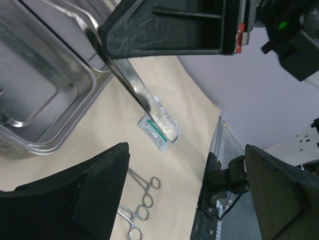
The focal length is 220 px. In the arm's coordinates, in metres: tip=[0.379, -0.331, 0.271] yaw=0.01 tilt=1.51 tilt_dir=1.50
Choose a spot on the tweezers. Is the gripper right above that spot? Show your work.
Tweezers: at (133, 82)
Going straight down, the gripper lands at: (37, 202)
Gap right in the image ≈ -0.051 m (measured parallel to the ground, though from here the point appears right of the landing spot)
Gap up in the image ≈ 0.022 m
Image right, in the arm's axes = (cos(yaw), sin(yaw)) = (cos(0.01), sin(0.01)) = (1.000, 0.010)
Image up, in the arm's axes = (-sin(yaw), cos(yaw)) = (-0.010, 1.000)
Move = gap right × image right + gap up × image up = -0.051 × (1.000, 0.010) + 0.022 × (-0.010, 1.000) = (-0.051, 0.021) m
New position = tip + move = (0.379, -0.331) + (-0.051, 0.021) = (0.328, -0.310) m
Length of the move = √((-0.051)² + 0.021²) = 0.055 m
Lined up (within 0.02 m)? 0.055 ≥ 0.02, so no
